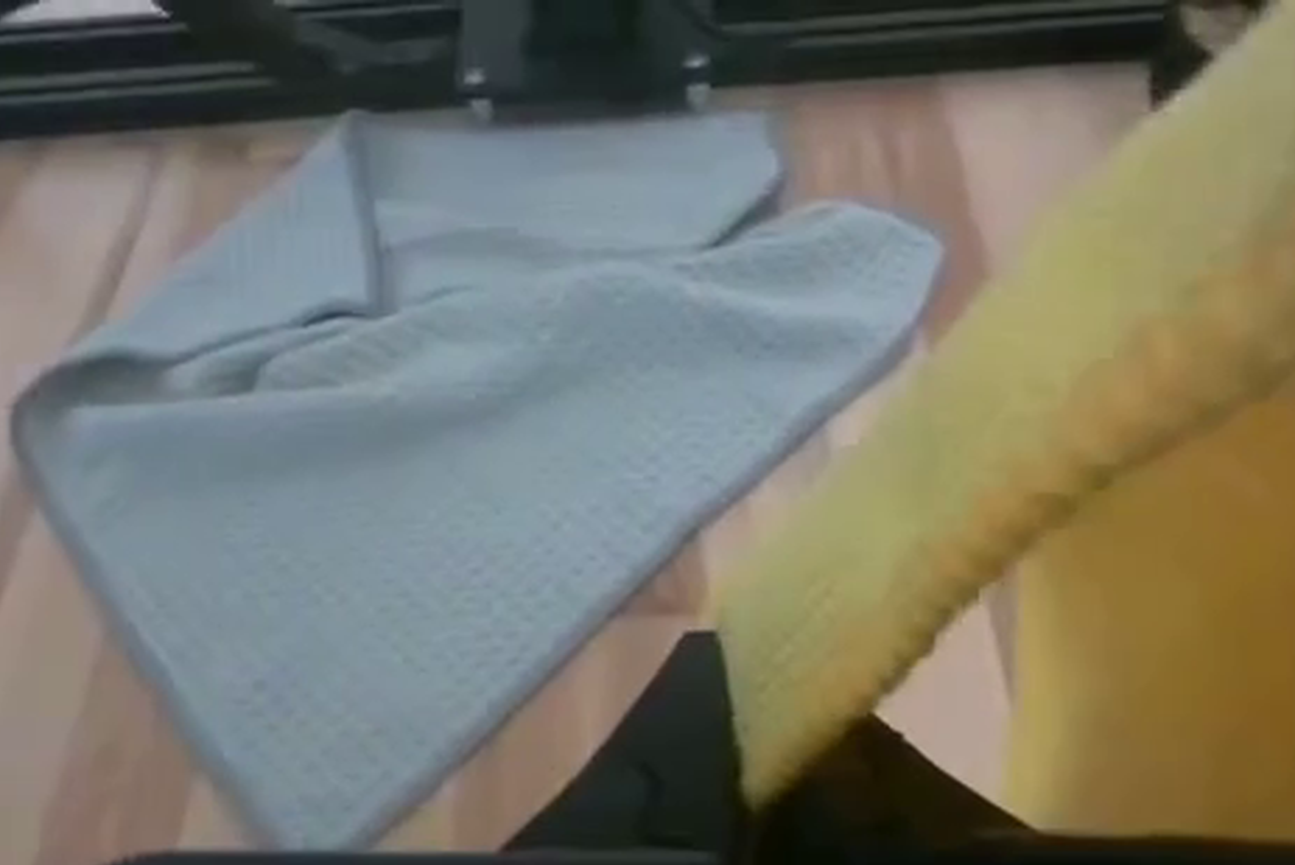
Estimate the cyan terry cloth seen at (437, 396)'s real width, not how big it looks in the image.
35.7 centimetres

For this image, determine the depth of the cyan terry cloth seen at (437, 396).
36.3 centimetres

